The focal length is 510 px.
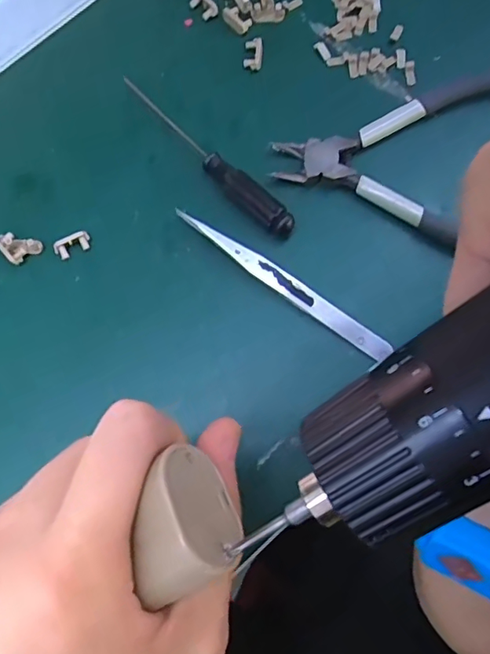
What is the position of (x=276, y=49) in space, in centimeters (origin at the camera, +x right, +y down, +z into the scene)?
(1.8, -16.1, 29.7)

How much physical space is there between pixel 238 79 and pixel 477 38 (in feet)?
0.42

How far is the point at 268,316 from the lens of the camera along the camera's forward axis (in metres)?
0.26

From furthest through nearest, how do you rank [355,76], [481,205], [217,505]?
[355,76]
[217,505]
[481,205]

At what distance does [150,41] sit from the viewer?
304 millimetres

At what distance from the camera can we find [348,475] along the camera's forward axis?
0.10m

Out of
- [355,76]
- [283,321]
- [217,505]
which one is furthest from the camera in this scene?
[355,76]

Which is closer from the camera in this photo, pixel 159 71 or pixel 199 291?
pixel 199 291

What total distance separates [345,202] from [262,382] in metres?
0.11

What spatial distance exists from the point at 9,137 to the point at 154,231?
0.11 metres

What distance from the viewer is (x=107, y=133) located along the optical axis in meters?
0.29

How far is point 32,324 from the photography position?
0.900ft

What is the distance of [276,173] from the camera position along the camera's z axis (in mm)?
275

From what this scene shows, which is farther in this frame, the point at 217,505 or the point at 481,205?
the point at 217,505

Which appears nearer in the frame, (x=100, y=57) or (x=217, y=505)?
(x=217, y=505)

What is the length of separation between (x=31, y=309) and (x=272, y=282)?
0.427 ft

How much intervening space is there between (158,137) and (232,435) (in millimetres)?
199

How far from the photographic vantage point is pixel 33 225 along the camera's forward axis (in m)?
0.28

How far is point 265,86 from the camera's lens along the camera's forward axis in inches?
11.56

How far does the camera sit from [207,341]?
265mm

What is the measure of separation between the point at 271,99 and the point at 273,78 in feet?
0.04

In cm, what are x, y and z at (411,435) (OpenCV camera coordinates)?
(3.1, 2.0, 9.5)

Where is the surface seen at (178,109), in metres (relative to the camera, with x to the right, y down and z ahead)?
(-0.038, -0.125, 0.295)
